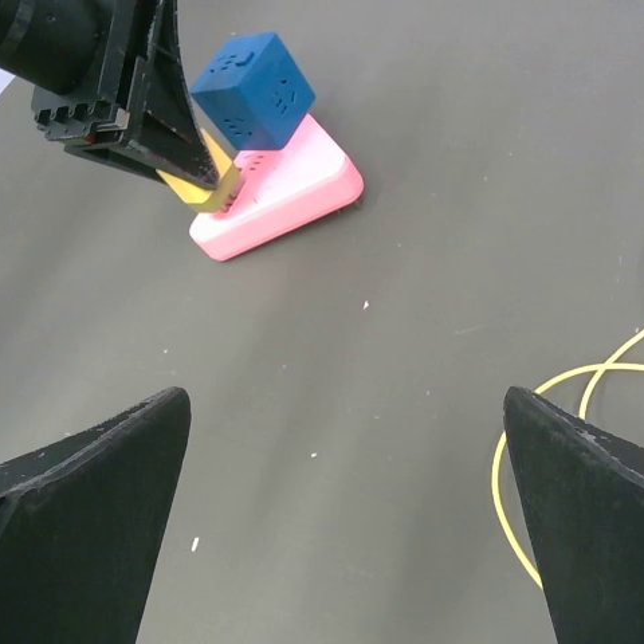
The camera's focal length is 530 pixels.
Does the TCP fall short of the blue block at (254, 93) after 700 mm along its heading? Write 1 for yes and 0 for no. 0
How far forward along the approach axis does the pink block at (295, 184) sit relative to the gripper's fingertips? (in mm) roughly 238 mm
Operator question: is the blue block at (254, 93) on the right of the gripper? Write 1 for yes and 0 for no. 0
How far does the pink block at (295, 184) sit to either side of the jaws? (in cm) 4.1 cm left
